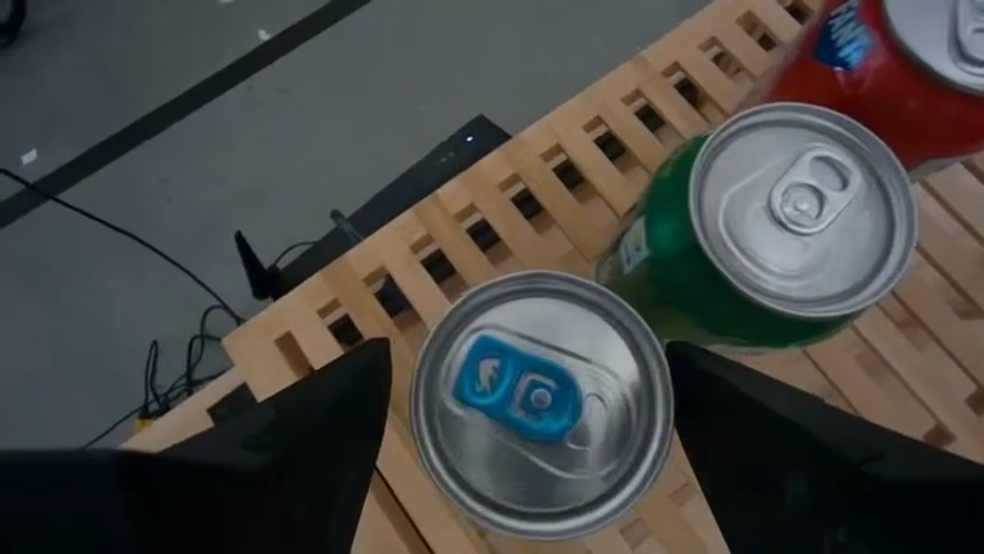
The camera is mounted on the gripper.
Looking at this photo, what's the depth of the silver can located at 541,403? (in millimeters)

roughly 95 millimeters

